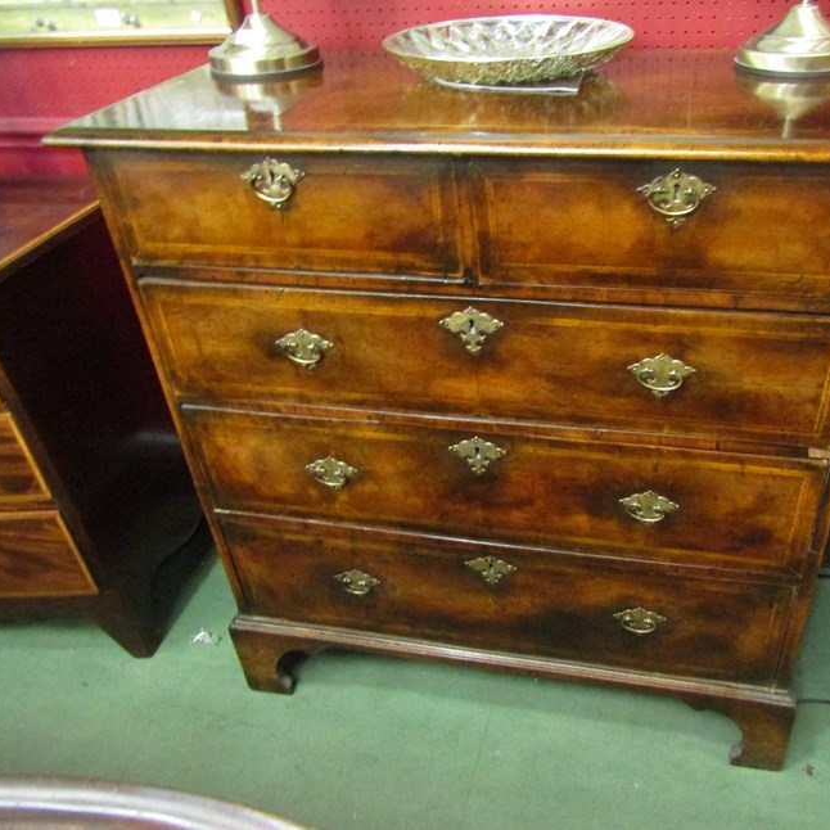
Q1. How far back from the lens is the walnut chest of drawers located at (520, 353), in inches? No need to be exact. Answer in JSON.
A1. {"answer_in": 54}

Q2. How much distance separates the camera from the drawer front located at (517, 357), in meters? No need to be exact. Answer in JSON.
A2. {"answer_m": 1.38}

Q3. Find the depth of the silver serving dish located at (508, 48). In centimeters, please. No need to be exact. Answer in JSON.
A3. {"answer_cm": 152}

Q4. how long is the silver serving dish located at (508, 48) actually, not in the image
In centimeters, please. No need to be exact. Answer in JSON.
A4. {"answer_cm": 33}

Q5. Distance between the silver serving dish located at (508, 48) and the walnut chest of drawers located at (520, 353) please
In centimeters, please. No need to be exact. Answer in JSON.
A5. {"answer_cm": 46}

